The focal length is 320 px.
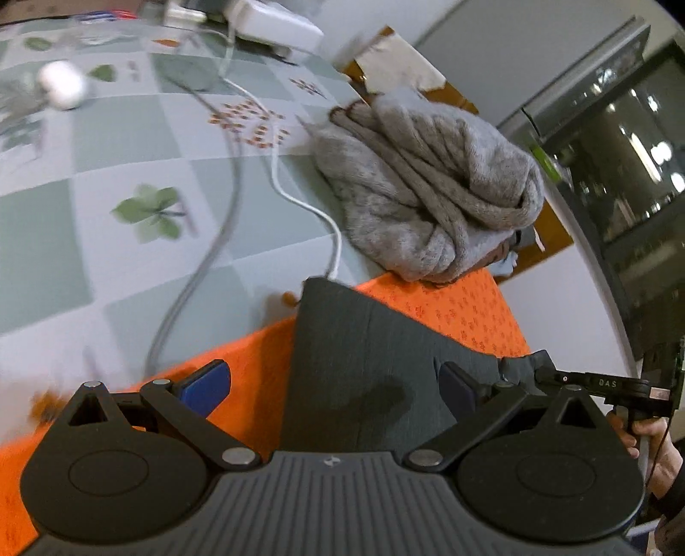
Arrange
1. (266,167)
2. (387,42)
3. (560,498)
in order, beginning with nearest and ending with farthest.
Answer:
(560,498) → (266,167) → (387,42)

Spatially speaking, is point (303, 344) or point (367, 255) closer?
point (303, 344)

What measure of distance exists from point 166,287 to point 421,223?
0.217m

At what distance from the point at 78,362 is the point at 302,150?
0.956 feet

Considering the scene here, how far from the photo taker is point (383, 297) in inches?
11.08

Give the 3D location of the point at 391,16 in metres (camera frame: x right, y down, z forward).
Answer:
(0.197, -0.940, 0.795)

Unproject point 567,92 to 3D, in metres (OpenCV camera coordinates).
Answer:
(0.805, -0.677, 0.720)

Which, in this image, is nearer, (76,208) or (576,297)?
(76,208)

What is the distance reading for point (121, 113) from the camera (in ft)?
0.661

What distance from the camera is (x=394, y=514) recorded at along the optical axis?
1.72 inches

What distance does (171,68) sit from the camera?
265 mm

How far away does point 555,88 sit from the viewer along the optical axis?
2.379ft

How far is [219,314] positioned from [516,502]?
18.1 centimetres

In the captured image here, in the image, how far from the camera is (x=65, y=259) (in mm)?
137

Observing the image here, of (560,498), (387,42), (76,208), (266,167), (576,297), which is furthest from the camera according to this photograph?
(576,297)

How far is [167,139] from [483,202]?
0.276 meters

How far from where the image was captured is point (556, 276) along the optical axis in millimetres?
1409

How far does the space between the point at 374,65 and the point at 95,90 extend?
90.8 centimetres

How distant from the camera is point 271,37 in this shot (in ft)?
1.177

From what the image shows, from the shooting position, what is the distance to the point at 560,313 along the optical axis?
1437 millimetres

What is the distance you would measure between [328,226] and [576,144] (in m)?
1.786

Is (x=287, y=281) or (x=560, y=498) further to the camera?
(x=287, y=281)

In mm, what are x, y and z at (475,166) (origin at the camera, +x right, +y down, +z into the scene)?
(116, -101, 233)
